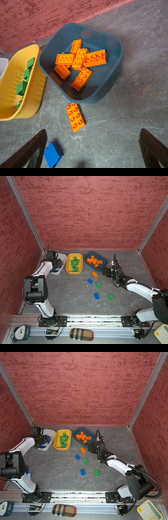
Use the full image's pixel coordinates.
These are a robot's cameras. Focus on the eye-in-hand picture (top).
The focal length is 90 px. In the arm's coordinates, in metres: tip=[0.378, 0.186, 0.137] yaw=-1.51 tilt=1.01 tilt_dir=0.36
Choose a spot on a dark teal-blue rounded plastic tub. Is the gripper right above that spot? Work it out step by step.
Dark teal-blue rounded plastic tub: pixel (121, 47)
Where the gripper would land: (116, 134)
Error right in the picture ≈ 0.043 m
Error up in the picture ≈ 0.143 m
Picture right, in the arm's axes = (cos(yaw), sin(yaw)) = (cos(-1.51), sin(-1.51)) = (0.061, -0.998)
Picture up, in the arm's axes = (-sin(yaw), cos(yaw)) = (0.998, 0.061)
Move = error right × picture right + error up × picture up = 0.043 × (0.061, -0.998) + 0.143 × (0.998, 0.061) = (0.145, -0.034) m
Goal = tip + move = (0.378, 0.186) + (0.145, -0.034) = (0.523, 0.152) m
Distance to move = √(0.145² + (-0.034)²) = 0.149 m
Lined up (within 0.02 m)? 0.149 ≥ 0.02, so no
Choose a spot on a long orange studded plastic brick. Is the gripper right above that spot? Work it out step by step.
Long orange studded plastic brick: pixel (75, 117)
Where the gripper would land: (116, 134)
Error right in the picture ≈ -0.090 m
Error up in the picture ≈ 0.036 m
Picture right, in the arm's axes = (cos(yaw), sin(yaw)) = (cos(-1.51), sin(-1.51)) = (0.061, -0.998)
Picture up, in the arm's axes = (-sin(yaw), cos(yaw)) = (0.998, 0.061)
Move = error right × picture right + error up × picture up = -0.090 × (0.061, -0.998) + 0.036 × (0.998, 0.061) = (0.030, 0.092) m
Goal = tip + move = (0.378, 0.186) + (0.030, 0.092) = (0.408, 0.278) m
Distance to move = √(0.030² + 0.092²) = 0.097 m
Lined up (within 0.02 m)? 0.097 ≥ 0.02, so no
